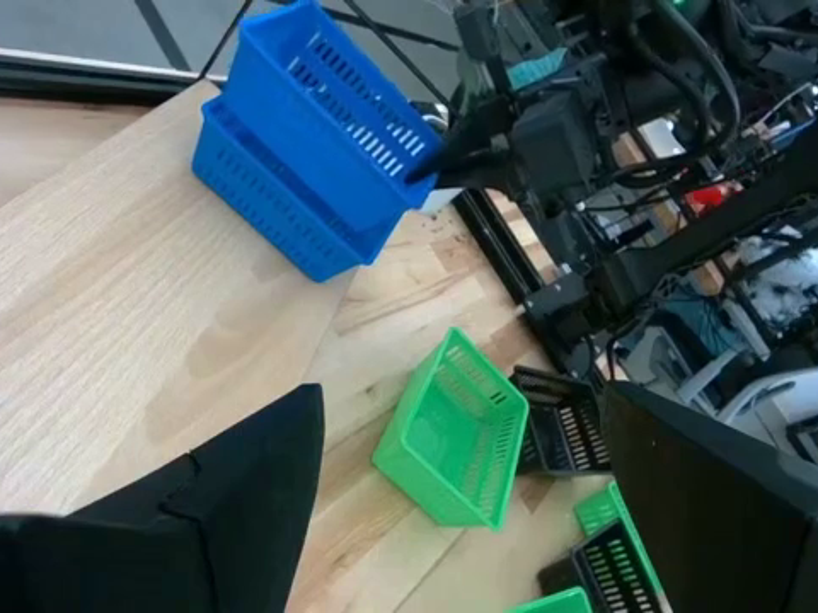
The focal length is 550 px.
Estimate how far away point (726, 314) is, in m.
2.038
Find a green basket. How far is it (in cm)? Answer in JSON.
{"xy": [447, 452], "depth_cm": 51.6}
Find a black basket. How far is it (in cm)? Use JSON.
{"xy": [564, 450], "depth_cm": 63.7}
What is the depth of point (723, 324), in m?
2.054
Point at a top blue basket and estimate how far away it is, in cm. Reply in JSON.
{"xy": [351, 162], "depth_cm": 36.9}
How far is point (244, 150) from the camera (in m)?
0.378
